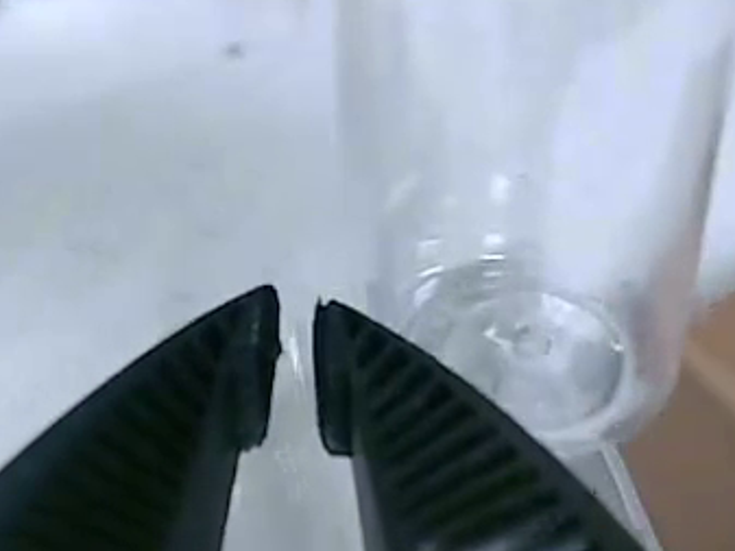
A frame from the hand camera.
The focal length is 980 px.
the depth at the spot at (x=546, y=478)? about 0.100 m
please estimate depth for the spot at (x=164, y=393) about 0.111 m
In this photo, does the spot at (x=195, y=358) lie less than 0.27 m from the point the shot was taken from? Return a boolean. true
